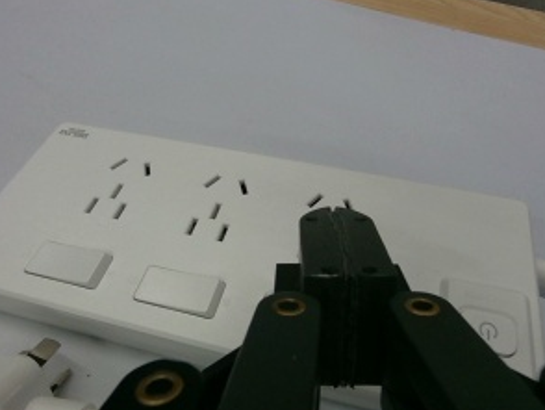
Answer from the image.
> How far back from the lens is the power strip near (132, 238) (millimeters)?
about 152 millimeters
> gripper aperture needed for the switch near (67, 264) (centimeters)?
about 1.3 centimeters
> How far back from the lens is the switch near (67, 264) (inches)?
about 5.7 inches
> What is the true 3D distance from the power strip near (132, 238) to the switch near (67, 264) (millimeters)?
about 24 millimeters
